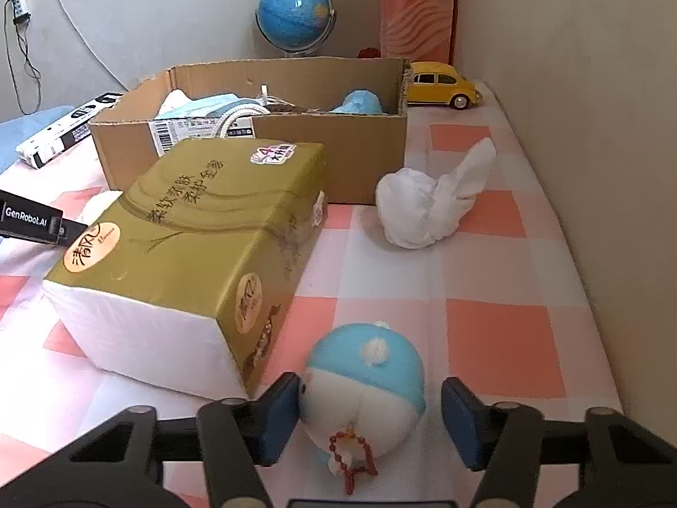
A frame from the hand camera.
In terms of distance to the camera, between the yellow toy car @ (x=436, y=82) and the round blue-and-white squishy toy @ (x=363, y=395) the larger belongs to the yellow toy car.
